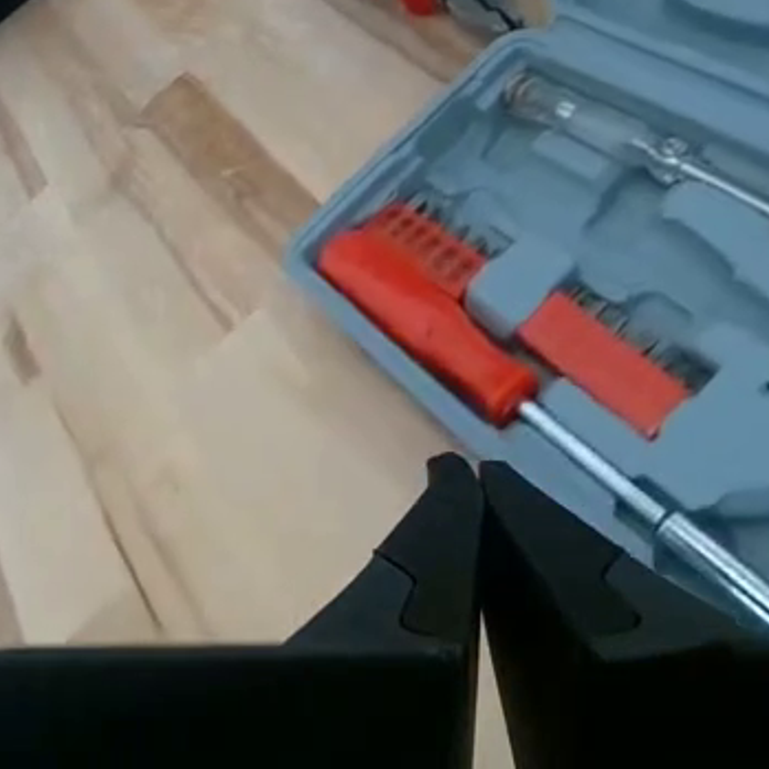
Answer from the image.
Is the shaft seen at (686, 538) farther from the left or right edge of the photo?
left
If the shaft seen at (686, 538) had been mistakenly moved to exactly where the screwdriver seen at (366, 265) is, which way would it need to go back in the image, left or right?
right
